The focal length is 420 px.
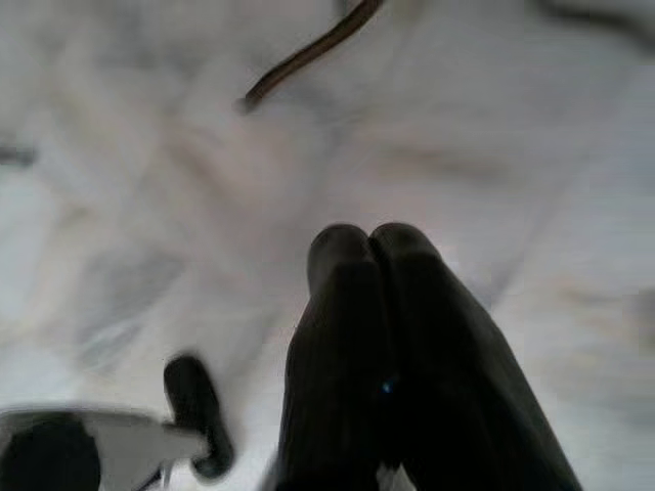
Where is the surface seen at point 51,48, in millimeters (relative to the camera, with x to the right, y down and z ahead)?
(-532, -378, 803)

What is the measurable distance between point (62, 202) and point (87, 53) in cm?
28.9

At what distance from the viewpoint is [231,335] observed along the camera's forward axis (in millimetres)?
636

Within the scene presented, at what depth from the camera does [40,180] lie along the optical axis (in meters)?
0.782

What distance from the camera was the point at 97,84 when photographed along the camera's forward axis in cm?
78.2

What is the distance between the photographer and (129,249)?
2.312 ft

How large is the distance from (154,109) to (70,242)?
28.4cm

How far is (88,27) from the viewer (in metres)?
0.793

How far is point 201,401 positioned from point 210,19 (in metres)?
0.657

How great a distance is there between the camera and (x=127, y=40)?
2.554 ft

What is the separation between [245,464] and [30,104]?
77.4 centimetres

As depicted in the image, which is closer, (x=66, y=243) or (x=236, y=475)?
(x=236, y=475)

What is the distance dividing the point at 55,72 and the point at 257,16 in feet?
1.345

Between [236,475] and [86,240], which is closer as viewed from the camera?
[236,475]

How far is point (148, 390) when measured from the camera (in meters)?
0.665

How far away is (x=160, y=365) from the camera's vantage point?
26.10 inches

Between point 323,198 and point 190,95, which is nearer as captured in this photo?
point 323,198

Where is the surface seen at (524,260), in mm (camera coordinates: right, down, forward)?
(271, 24, 564)

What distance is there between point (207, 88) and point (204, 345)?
44.8cm

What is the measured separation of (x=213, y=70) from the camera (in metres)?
0.745

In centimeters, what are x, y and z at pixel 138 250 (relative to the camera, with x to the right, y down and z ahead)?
(-31.6, 1.2, 69.9)
